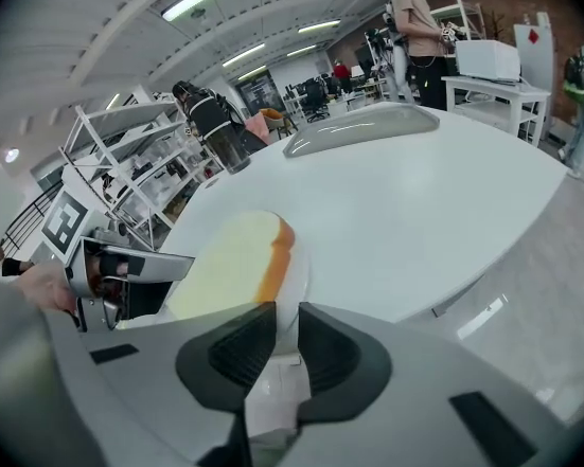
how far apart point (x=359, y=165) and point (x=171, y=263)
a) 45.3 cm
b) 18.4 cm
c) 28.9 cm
c)
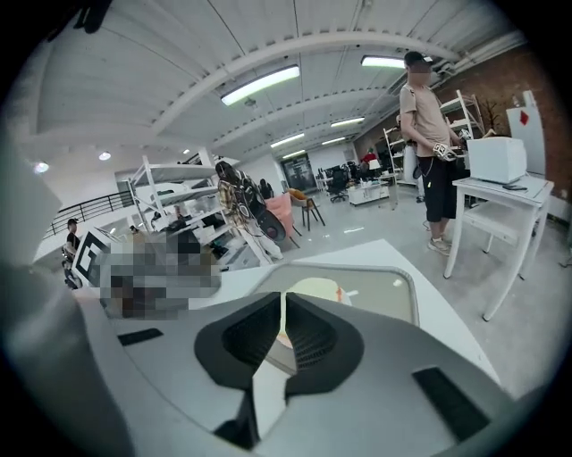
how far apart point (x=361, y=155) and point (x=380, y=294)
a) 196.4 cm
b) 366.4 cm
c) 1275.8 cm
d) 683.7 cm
d)
